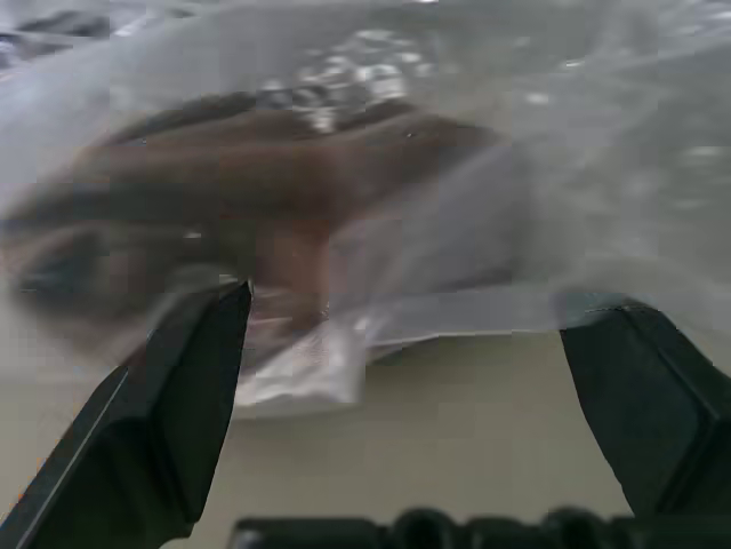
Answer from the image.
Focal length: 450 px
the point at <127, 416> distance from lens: 6 centimeters
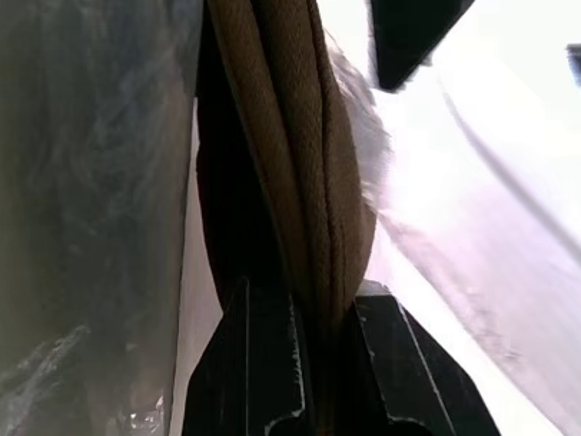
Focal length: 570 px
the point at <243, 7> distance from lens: 9 centimeters
